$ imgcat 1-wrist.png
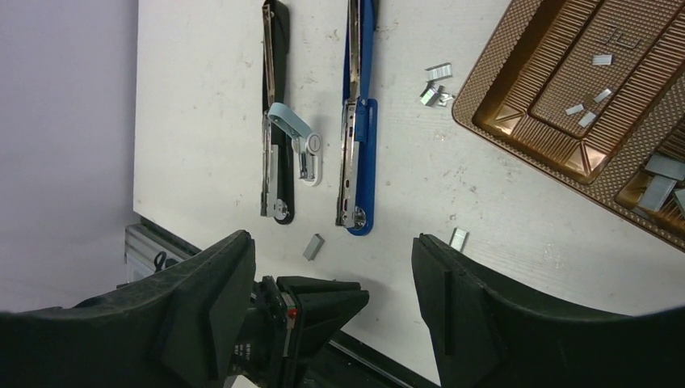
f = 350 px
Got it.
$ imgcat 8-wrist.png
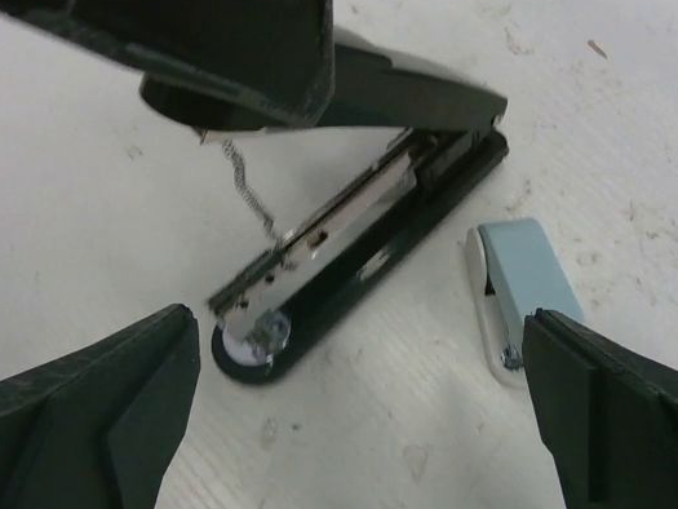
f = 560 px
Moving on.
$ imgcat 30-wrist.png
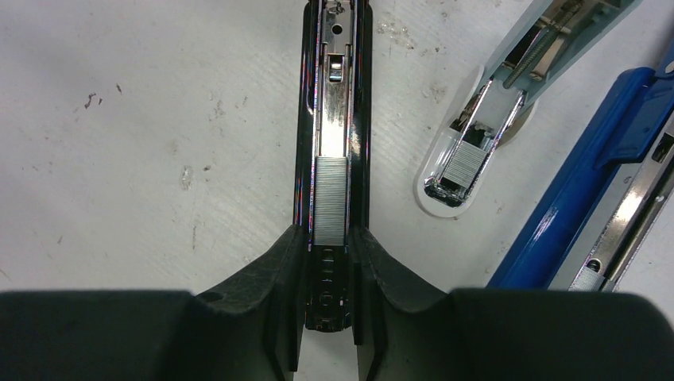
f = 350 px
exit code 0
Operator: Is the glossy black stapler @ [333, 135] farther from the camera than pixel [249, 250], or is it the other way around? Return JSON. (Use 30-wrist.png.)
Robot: {"value": "pixel [249, 250]"}
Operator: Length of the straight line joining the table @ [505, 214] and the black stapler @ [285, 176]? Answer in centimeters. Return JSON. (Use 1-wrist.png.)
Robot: {"value_cm": 27.2}
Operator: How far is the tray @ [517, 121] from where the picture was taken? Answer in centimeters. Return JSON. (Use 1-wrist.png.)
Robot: {"value_cm": 29.4}
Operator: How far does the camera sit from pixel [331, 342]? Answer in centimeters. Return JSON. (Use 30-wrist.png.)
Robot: {"value_cm": 16.8}
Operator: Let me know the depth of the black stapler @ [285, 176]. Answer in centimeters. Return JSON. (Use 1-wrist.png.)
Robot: {"value_cm": 46.7}
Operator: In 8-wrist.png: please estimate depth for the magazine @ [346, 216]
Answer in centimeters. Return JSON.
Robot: {"value_cm": 23.2}
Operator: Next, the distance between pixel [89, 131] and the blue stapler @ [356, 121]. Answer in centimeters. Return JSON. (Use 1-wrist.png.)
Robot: {"value_cm": 61.6}
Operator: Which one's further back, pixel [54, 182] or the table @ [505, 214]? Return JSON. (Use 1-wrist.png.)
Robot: {"value": "pixel [54, 182]"}
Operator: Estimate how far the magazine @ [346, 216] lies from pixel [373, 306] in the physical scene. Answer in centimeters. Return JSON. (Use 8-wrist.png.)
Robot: {"value_cm": 4.0}
